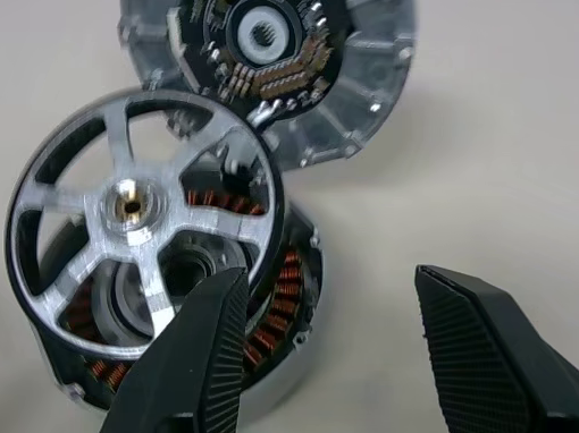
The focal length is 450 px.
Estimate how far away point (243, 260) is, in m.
0.142
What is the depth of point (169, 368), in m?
0.067
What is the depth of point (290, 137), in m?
0.151
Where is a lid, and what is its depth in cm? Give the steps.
Pixel: (302, 43)
Endpoints: (134, 64), (409, 64)
Apparent span = 409 - 134 = 275 px
Real span ≈ 9.0 cm
Distance = focal length · real span / apparent span = 450 · 9.0 / 275 = 14.7 cm
